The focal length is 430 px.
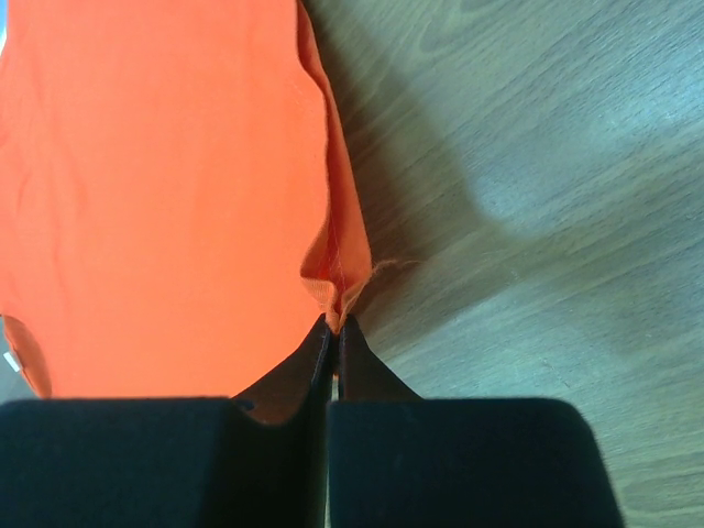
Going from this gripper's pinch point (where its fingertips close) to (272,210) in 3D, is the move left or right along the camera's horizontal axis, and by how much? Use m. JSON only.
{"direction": "left", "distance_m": 0.039}

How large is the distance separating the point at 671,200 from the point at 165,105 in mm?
274

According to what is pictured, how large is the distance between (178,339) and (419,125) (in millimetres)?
236

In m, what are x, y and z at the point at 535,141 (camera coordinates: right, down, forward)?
(0.073, -0.051, 0.174)

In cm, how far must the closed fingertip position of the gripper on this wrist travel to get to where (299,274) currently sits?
6.7

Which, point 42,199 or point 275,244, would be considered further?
point 42,199

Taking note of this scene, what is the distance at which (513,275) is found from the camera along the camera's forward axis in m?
0.19

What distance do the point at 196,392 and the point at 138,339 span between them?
7.6cm

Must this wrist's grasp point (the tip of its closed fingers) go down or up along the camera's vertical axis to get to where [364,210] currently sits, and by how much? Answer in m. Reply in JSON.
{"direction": "up", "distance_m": 0.049}

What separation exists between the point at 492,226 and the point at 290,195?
4.01 inches

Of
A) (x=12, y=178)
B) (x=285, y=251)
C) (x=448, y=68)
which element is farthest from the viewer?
(x=12, y=178)

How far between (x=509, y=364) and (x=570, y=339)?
0.03m

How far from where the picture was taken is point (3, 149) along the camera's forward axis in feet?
1.41

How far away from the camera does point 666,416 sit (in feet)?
0.55

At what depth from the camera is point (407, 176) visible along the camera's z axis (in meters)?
0.21

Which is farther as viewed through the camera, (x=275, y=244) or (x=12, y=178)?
(x=12, y=178)

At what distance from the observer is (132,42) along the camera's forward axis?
280 millimetres

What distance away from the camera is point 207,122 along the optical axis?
25.3cm

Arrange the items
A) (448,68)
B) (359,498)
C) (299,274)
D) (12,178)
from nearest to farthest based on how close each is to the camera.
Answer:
(359,498)
(448,68)
(299,274)
(12,178)

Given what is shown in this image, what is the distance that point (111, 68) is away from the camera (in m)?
0.30

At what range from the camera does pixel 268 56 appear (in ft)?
0.72

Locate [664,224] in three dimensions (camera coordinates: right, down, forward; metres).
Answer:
(0.113, -0.015, 0.156)

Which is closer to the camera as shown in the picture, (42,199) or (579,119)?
(579,119)

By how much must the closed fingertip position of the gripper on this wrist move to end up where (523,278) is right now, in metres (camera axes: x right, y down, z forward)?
(0.080, -0.014, 0.039)

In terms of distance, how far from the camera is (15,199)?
0.44 metres

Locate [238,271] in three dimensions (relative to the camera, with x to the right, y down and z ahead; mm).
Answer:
(-72, 3, 264)
